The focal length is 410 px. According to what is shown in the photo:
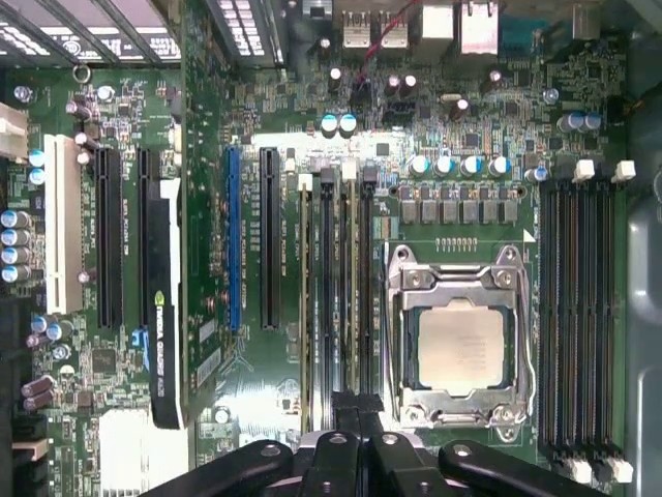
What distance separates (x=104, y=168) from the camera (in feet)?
0.655

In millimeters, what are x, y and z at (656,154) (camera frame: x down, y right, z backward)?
(-49, 159, -197)

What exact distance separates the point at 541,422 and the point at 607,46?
20.0 cm

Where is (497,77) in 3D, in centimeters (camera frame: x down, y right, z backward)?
(-8.7, 8.2, -19.9)

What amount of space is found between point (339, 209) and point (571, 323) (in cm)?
13.3

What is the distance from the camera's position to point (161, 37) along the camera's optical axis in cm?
18.1

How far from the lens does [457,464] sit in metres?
0.102

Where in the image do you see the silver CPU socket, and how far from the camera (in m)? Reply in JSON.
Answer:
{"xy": [460, 347], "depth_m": 0.205}

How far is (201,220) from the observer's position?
15.4 centimetres

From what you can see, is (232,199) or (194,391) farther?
(232,199)

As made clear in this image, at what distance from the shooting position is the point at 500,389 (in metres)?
0.207

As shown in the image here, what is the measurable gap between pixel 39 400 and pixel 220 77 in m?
0.180

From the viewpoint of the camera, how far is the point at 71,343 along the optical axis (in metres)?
0.209

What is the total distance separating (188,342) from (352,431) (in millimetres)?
62

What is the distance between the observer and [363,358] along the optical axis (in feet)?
0.689

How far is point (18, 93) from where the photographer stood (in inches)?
8.06

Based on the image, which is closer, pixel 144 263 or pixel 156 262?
pixel 156 262
